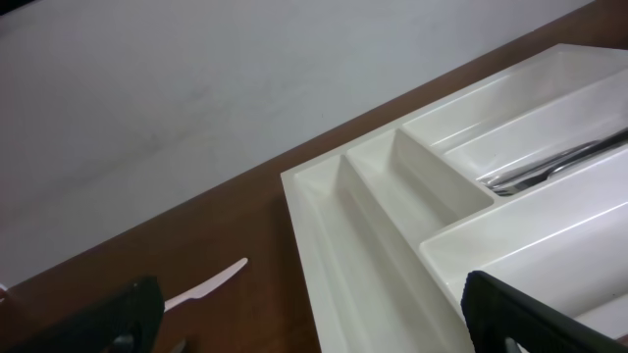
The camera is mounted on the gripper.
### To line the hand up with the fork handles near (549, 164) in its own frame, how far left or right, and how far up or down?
It's 24.7 cm right and 6.1 cm down.

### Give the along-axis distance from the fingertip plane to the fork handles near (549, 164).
Still 23.4 cm.

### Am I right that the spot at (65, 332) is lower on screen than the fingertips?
Yes.

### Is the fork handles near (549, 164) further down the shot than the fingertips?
No.

